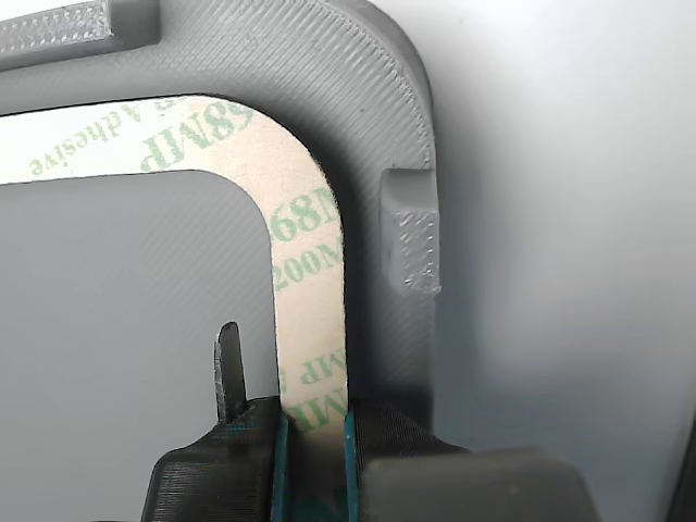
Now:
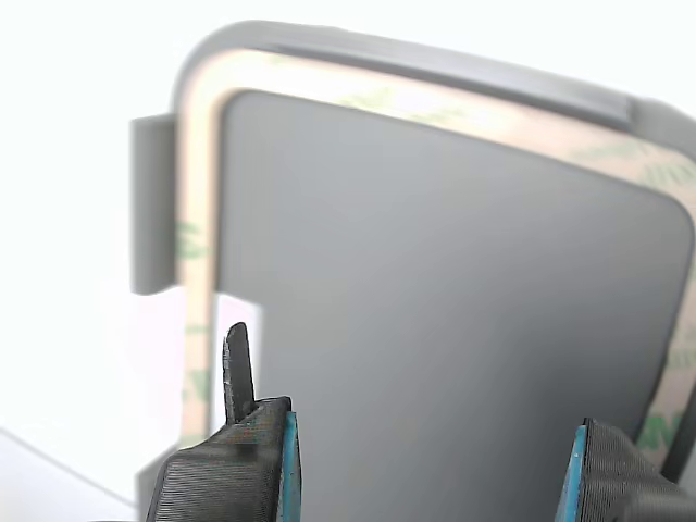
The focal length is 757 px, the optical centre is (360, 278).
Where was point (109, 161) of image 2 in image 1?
out of view
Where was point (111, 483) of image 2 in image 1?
out of view
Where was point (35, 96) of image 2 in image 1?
out of view
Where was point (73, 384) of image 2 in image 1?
out of view
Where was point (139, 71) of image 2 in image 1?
out of view
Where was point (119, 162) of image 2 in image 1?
out of view
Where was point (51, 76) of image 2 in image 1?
out of view
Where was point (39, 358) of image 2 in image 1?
out of view
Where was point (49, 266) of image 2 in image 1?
out of view
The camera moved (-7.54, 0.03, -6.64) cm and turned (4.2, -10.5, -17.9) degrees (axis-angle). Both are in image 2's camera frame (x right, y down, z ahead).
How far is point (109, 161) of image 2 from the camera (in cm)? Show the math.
In image 1: out of view, so can't triangulate
Estimated depth: about 30.2 cm
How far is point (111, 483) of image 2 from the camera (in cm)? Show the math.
In image 1: out of view, so can't triangulate
Estimated depth: about 36.1 cm
